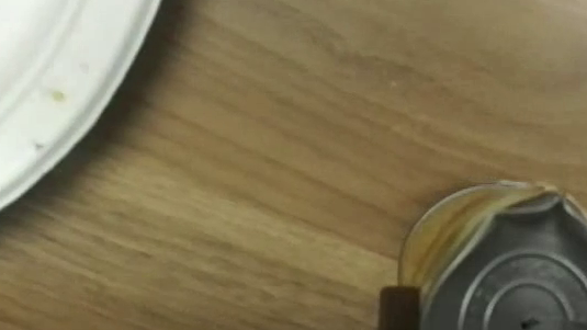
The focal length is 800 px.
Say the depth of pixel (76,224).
22.7 centimetres.
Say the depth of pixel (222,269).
22.3 centimetres.
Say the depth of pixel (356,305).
22.0 centimetres.
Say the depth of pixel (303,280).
22.1 centimetres.
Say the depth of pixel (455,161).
21.2 centimetres.
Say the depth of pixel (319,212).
21.8 centimetres.
